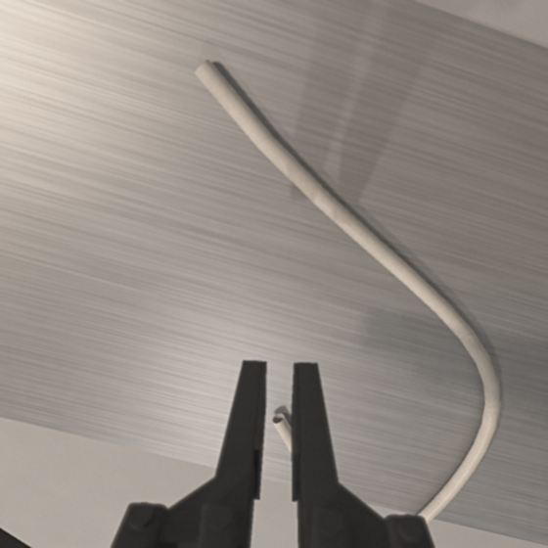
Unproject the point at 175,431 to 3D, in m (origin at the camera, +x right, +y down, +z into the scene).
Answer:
(-0.052, 0.083, 0.208)

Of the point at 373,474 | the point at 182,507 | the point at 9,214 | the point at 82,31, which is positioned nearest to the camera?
the point at 182,507

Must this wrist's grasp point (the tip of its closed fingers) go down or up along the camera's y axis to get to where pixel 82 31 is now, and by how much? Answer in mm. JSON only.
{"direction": "up", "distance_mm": 115}

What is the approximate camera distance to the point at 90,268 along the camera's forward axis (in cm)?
16.8

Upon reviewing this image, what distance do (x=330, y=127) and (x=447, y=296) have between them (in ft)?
0.280

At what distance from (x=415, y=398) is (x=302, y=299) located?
0.078 m

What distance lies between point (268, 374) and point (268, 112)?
116 mm

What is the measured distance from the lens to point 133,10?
0.415ft

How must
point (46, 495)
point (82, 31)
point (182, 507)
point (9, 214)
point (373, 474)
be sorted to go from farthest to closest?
point (46, 495), point (373, 474), point (9, 214), point (82, 31), point (182, 507)

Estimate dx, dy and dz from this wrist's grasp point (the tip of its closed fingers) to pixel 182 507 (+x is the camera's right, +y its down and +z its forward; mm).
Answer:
(-20, 12, -46)

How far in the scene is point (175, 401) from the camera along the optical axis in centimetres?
19.9

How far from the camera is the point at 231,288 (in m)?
0.169

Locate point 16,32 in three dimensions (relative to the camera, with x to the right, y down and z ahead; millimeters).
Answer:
(-85, -80, 131)

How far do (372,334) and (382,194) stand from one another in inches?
2.50

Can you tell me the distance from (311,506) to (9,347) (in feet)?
0.568

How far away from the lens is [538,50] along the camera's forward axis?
0.415 feet

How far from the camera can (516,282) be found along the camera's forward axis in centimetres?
16.2

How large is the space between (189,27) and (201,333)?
11.9 cm

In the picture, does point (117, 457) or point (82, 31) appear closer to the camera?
point (82, 31)

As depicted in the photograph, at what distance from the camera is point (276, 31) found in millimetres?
127

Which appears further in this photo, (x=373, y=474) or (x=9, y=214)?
(x=373, y=474)

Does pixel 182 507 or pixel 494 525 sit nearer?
pixel 182 507

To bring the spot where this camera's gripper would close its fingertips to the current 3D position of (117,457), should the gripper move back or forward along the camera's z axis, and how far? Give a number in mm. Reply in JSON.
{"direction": "forward", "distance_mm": 96}

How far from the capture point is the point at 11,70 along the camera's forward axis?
13.6 cm

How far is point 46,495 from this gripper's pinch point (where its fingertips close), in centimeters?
20.5

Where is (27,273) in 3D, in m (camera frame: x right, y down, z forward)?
(-0.106, 0.000, 0.170)

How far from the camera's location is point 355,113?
137 millimetres
